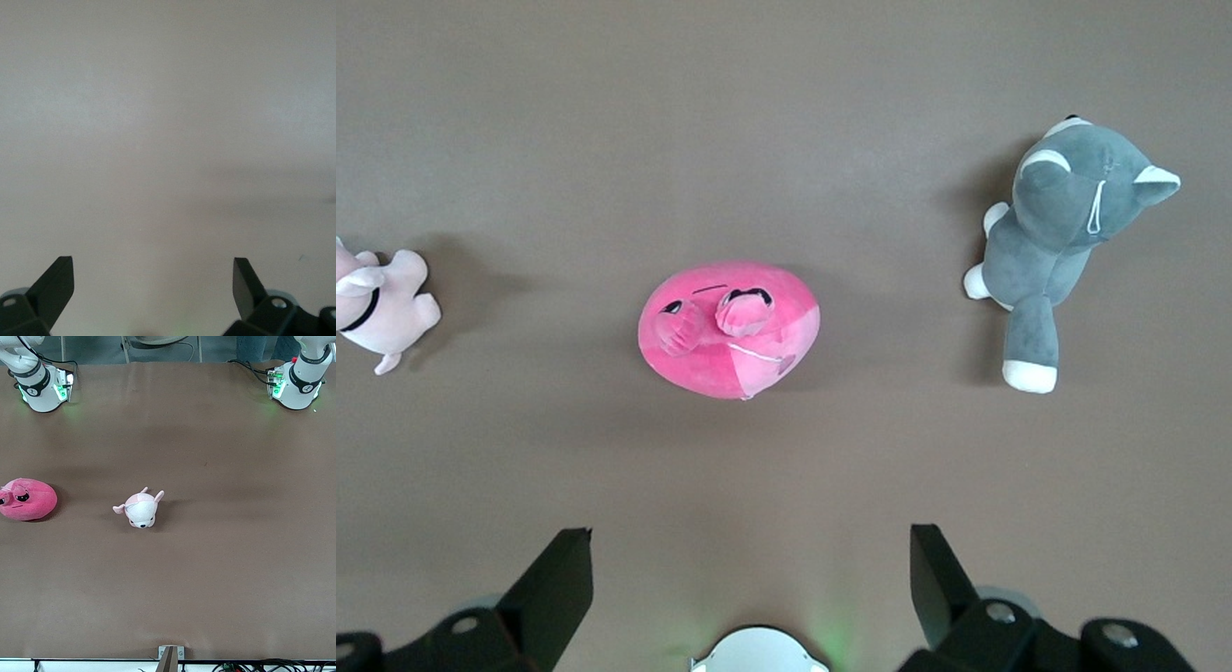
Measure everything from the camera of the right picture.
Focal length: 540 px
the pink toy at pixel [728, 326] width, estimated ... 18 centimeters
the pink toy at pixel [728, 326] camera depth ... 46 centimeters
